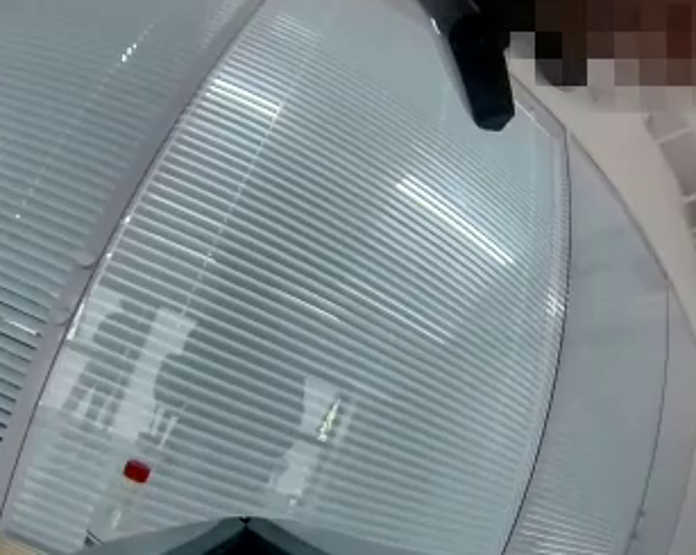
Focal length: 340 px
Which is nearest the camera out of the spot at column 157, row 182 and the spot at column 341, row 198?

the spot at column 157, row 182

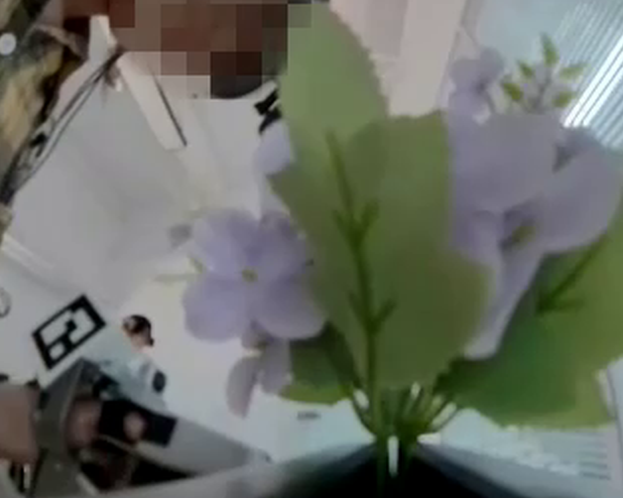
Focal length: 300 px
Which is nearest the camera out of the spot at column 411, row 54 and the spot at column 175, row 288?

the spot at column 411, row 54

